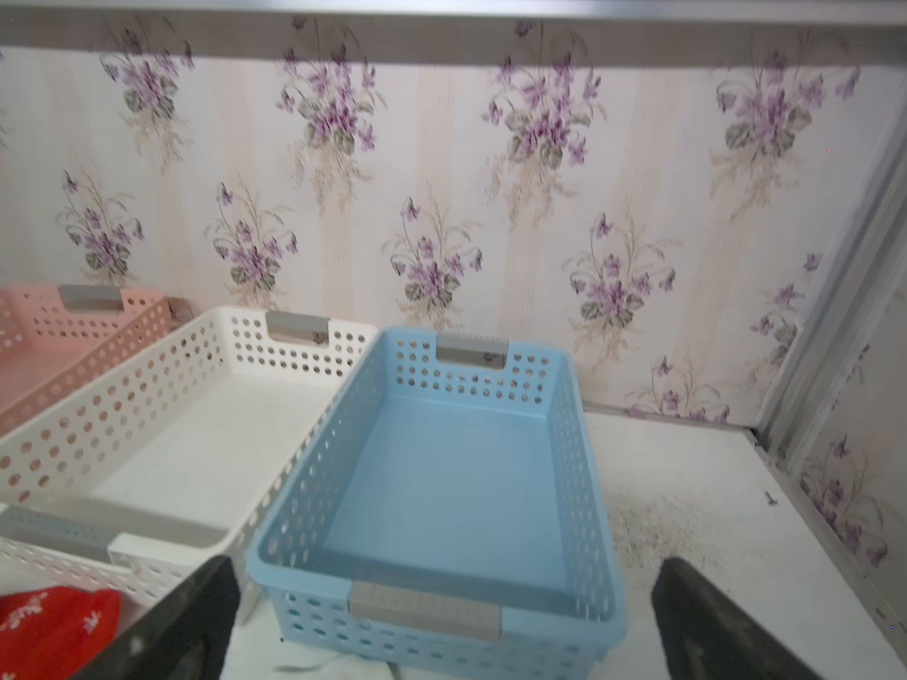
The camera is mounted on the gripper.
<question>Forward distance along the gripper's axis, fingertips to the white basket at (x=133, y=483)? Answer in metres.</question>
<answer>0.222 m.</answer>
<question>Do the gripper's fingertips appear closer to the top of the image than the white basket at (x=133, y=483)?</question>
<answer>No.</answer>
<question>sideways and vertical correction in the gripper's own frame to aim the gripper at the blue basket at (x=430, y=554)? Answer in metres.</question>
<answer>Left: 0.007 m, down: 0.201 m.</answer>
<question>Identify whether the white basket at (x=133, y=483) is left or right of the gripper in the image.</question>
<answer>Left.</answer>
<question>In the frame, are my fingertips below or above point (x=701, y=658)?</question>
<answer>Above.</answer>
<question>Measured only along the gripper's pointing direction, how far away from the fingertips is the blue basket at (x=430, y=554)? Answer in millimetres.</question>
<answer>165 mm.</answer>
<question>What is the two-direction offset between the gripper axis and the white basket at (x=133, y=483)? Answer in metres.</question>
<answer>Left: 0.276 m, down: 0.189 m.</answer>
